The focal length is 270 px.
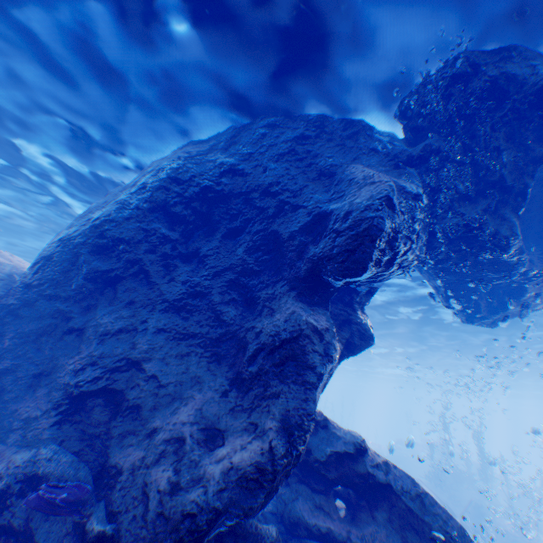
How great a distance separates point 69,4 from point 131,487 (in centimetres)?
969

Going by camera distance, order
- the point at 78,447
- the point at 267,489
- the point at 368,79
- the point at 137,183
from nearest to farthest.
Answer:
the point at 267,489
the point at 78,447
the point at 368,79
the point at 137,183

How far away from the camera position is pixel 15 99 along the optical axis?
839 cm

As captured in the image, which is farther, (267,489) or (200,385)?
(200,385)

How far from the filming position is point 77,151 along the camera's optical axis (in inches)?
393

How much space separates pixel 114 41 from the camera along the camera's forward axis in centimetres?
652

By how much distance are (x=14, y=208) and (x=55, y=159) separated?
6700 mm

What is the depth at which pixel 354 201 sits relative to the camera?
5594 millimetres

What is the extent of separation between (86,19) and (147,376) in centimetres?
810

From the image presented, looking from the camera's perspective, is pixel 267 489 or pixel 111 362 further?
pixel 111 362

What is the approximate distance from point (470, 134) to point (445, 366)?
35.0 metres

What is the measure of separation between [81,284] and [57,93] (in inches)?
231

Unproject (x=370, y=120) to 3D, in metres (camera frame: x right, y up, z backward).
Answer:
(2.65, 4.05, -7.27)

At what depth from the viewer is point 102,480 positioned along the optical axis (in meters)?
4.71

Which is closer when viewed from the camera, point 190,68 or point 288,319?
point 288,319

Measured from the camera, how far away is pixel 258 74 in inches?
263

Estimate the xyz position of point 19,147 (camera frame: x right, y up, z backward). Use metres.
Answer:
(-9.50, 4.69, -10.25)

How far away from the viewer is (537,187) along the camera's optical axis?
7312 mm

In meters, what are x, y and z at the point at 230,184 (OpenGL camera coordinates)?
(-1.10, 2.32, -7.24)

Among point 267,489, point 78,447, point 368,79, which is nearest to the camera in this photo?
point 267,489

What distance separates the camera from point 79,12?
6.08 m

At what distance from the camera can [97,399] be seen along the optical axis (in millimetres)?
5352

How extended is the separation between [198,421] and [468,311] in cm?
958
